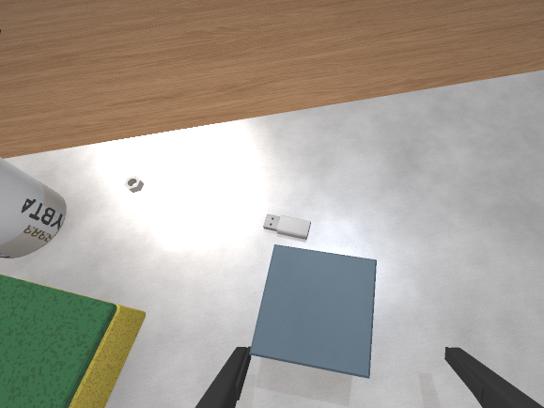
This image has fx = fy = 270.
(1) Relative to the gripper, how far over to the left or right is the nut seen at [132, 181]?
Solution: 180 millimeters to the left.
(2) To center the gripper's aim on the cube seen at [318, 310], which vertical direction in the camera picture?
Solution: Up.
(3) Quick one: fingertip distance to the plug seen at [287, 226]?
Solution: 105 millimeters.
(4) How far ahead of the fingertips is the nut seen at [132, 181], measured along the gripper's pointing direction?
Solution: 117 millimeters.
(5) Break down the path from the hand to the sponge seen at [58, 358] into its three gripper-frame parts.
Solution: 162 millimeters to the left, 9 millimeters down, 7 millimeters forward.
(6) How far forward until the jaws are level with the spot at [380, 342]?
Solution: 39 millimeters.
